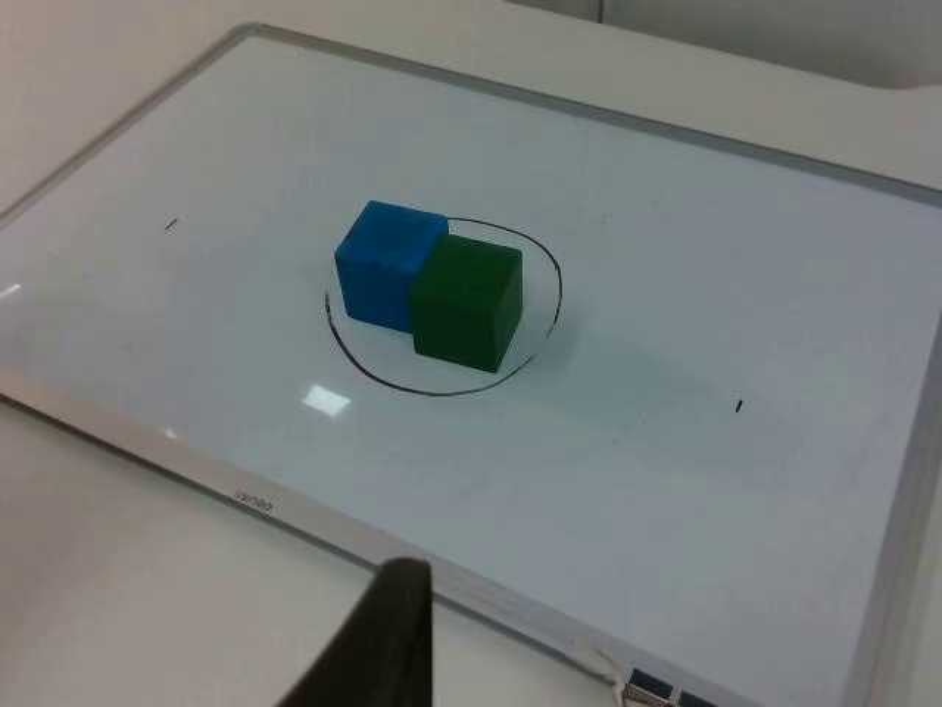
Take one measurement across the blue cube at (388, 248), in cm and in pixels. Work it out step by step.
Actual size ≈ 6.8 cm
Endpoints: (363, 320), (403, 207)
Size in pixels = sqrt((403 - 363)^2 + (320 - 207)^2) = 120 px
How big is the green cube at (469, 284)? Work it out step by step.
Actual size ≈ 6.8 cm
Endpoints: (450, 362), (480, 242)
Size in pixels = sqrt((480 - 450)^2 + (362 - 242)^2) = 124 px
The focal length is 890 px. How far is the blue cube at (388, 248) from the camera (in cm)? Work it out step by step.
Distance from the camera = focal length * actual size / size in pixels = 890 * 6.8 / 120 = 50.4 cm
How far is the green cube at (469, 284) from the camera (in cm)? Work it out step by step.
Distance from the camera = focal length * actual size / size in pixels = 890 * 6.8 / 124 = 48.8 cm
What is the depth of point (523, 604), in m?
0.407
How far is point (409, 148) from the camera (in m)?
0.642
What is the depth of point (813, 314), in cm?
51.7
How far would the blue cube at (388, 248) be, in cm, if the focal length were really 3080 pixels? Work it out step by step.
Distance from the camera = focal length * actual size / size in pixels = 3080 * 6.8 / 120 = 174.5 cm
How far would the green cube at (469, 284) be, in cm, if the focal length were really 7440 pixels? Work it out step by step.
Distance from the camera = focal length * actual size / size in pixels = 7440 * 6.8 / 124 = 408.0 cm
